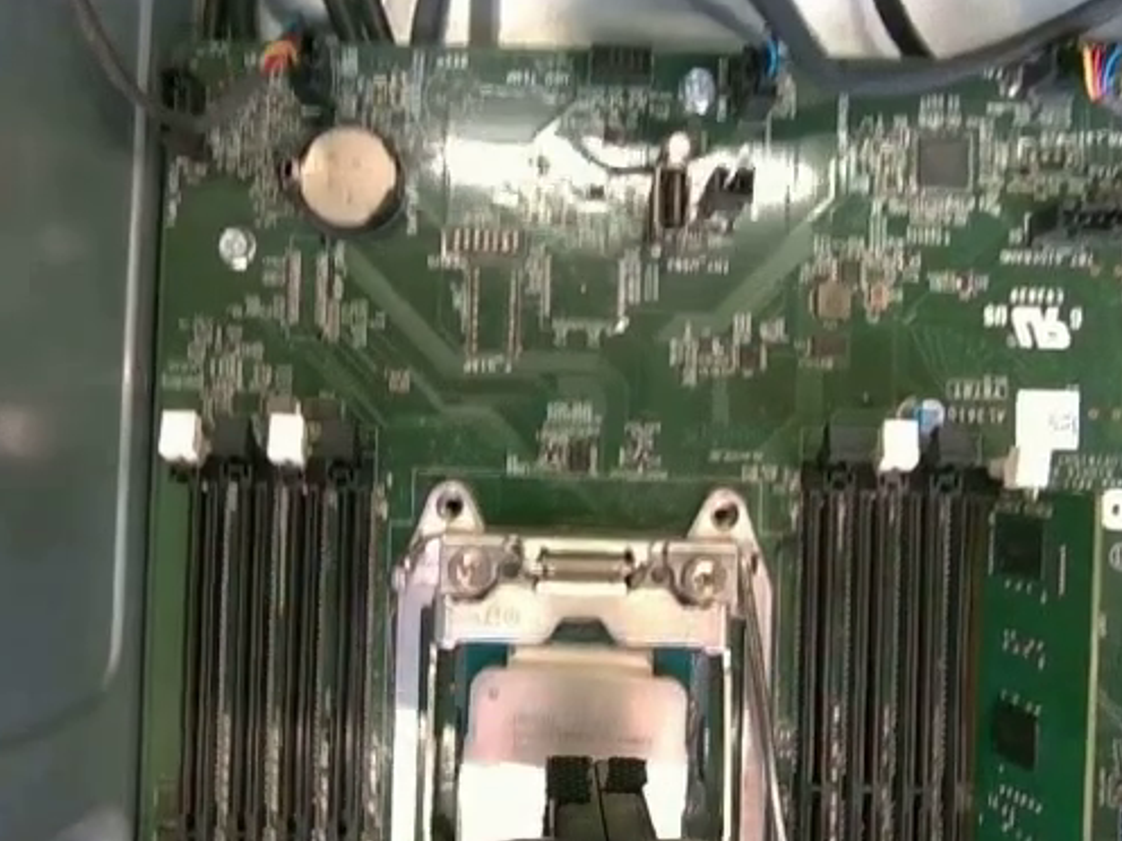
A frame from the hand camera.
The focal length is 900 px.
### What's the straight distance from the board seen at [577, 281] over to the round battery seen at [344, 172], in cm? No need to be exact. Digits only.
5

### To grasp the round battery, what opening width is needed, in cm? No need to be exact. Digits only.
2

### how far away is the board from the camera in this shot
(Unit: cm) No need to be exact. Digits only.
19

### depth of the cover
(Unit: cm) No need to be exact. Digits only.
17

